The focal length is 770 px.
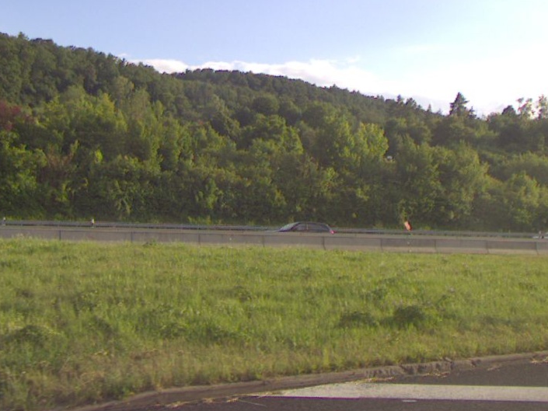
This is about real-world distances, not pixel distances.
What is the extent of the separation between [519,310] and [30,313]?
6038 millimetres

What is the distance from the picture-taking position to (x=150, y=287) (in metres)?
9.78

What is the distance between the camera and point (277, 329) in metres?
7.84

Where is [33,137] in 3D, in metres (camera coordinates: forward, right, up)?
(69.46, -22.54, 6.10)

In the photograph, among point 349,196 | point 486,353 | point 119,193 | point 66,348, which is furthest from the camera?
point 349,196

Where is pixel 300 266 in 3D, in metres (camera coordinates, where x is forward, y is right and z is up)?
(13.28, 0.41, -0.99)

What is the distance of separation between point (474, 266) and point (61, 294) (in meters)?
9.35

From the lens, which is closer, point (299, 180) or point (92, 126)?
point (92, 126)

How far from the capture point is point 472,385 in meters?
6.78

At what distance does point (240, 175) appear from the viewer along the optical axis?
7602 cm

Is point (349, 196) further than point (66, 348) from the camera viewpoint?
Yes

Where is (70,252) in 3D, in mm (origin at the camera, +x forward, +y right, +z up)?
(12856, -3519, -793)

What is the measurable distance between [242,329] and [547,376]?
2.79m

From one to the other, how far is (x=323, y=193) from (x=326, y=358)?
72.6 m

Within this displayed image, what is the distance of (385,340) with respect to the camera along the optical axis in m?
7.72

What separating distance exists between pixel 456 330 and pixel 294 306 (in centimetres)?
192

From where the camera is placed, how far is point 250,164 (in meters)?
78.4

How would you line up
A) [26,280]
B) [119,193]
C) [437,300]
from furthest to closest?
[119,193], [437,300], [26,280]

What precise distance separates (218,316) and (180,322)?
1.60 feet

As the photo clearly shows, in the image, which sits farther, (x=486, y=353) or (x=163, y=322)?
(x=486, y=353)

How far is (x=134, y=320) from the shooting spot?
788 centimetres

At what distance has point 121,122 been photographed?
7428cm

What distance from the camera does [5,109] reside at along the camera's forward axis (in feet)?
229
